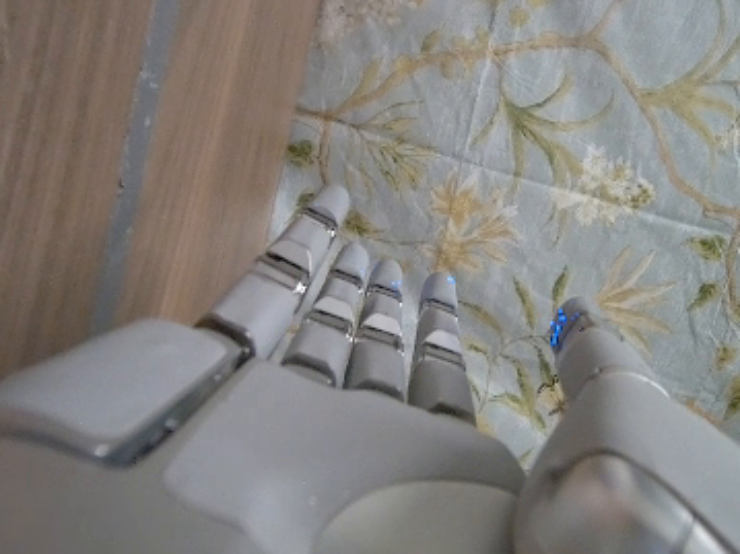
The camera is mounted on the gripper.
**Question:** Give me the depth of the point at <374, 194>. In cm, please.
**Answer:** 46.7 cm.

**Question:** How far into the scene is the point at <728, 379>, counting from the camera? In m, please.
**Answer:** 0.478 m.

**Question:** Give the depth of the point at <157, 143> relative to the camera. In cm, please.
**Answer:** 22.6 cm.

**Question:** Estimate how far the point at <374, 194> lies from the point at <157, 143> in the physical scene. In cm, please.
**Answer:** 26.3 cm.

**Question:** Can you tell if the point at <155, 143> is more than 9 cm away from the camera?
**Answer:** Yes.

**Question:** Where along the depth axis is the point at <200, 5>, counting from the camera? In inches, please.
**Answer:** 9.3 in.

